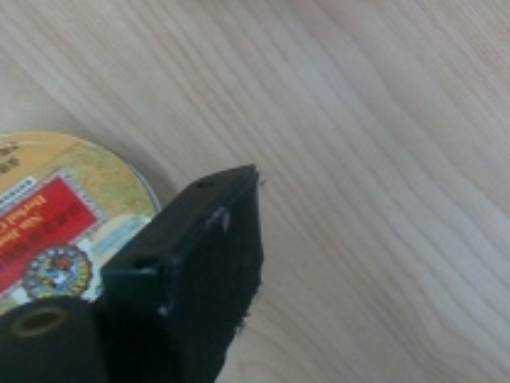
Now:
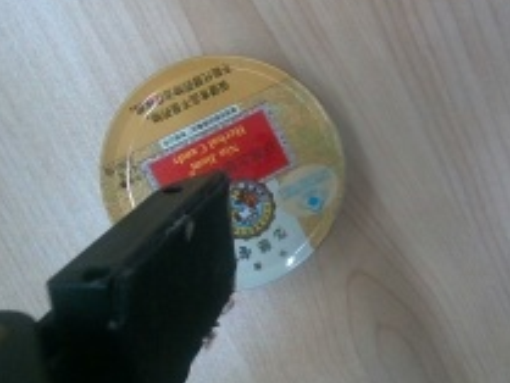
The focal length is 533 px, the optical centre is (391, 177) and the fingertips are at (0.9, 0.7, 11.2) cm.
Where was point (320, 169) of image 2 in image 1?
[131, 217]
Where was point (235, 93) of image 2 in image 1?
[27, 166]
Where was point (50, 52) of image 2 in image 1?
out of view
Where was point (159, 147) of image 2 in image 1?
out of view
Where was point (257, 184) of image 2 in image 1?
[67, 247]
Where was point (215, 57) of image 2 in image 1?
[0, 137]
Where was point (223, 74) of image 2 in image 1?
[11, 151]
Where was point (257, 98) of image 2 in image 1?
[51, 166]
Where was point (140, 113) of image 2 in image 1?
out of view
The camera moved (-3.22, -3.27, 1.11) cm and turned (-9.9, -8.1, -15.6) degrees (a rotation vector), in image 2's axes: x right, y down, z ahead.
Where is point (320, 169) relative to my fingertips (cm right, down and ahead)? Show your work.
In image 1: (131, 217)
Lens distortion: small
Corrected for the turn = (131, 217) rotated by (9.9, 8.1, 15.6) degrees = (227, 67)
Shift in y = 67 − 169 = -102 px
Pixels from centre = 67 − 177 = -110 px
Depth = (focal length × move down − pixels from centre × move ahead) / shift = (533 × (-3.27) − (-110) × 1.11) / (-102) = (-1742.91 − (-122.1)) / (-102) = -1620.81 / (-102) = 15.9 cm
Right of the camera = (x − centre x) × depth / focal length = (320 − 391) × 15.9 / 533 = -2.1 cm
Down from the camera = (y − centre y) × depth / focal length = (169 − 177) × 15.9 / 533 = -0.2 cm
Offset = (right, down, depth) − fingertips = (-2.1, -0.2, 15.9) − (0.9, 0.7, 11.2) = (-3.0, -0.9, 4.7) cm
Is that point where the fingertips would close? no
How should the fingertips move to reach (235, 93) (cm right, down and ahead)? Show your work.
In image 1: (27, 166)
Lens distortion: small
Corrected for the turn = (27, 166) rotated by (9.9, 8.1, 15.6) degrees = (145, -6)
Shift in y = -6 − 93 = -99 px
Pixels from centre = -6 − 177 = -183 px
Depth = (focal length × move down − pixels from centre × move ahead) / shift = (533 × (-3.27) − (-183) × 1.11) / (-99) = (-1742.91 − (-203.13)) / (-99) = -1539.78 / (-99) = 15.6 cm
Right of the camera = (x − centre x) × depth / focal length = (235 − 391) × 15.6 / 533 = -4.6 cm
Down from the camera = (y − centre y) × depth / focal length = (93 − 177) × 15.6 / 533 = -2.5 cm
Offset = (right, down, depth) − fingertips = (-4.6, -2.5, 15.6) − (0.9, 0.7, 11.2) = (-5.5, -3.2, 4.4) cm
Is that point where the fingertips would close? no
